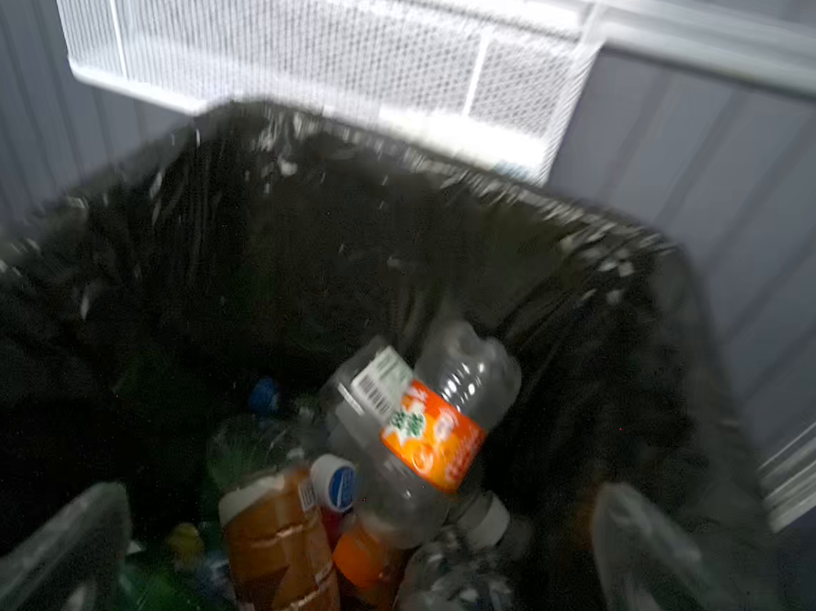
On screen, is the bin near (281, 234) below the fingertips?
no

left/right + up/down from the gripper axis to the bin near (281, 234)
0.060 m to the left, 0.076 m down

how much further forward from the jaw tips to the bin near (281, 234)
0.270 m

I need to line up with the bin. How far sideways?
0.060 m to the left

